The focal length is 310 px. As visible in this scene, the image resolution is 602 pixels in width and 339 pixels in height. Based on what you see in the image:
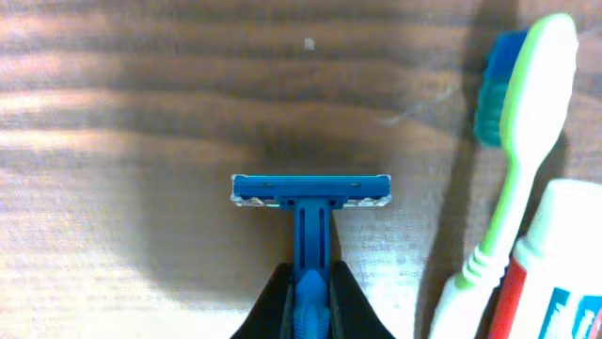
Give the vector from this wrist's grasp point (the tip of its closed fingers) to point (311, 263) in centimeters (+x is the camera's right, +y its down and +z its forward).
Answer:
(0.3, -0.9, -1.3)

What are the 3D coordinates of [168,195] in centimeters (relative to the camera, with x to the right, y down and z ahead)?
(-4.1, 0.8, 9.2)

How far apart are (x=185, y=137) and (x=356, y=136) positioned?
4.9 cm

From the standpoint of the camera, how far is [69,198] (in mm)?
92

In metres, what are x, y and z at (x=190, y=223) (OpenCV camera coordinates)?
(-0.035, 0.016, 0.094)

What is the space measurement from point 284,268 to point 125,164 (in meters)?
0.056

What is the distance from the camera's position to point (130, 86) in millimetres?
84

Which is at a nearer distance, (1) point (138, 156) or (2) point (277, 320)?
(2) point (277, 320)

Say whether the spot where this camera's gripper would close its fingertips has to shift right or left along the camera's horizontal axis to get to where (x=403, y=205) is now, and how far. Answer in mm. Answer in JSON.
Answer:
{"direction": "right", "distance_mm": 31}

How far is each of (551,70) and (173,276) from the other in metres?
0.117

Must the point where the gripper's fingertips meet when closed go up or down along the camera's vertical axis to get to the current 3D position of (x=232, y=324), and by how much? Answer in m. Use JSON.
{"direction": "down", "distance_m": 0.018}

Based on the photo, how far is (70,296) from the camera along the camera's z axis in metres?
0.100

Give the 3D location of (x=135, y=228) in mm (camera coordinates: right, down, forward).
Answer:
(-52, 18, 94)

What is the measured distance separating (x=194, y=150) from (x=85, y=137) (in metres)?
0.032

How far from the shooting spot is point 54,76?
0.083m

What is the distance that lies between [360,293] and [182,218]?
0.057 metres

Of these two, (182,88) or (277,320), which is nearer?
(277,320)

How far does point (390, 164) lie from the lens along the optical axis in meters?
0.089

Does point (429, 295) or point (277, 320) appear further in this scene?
point (429, 295)

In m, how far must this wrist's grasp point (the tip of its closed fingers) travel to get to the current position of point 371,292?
0.024

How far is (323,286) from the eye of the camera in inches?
3.19

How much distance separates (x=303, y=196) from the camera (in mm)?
79

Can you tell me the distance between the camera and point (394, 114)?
0.086 meters

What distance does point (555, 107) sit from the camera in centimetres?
7.0

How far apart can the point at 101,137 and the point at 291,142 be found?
0.055 metres
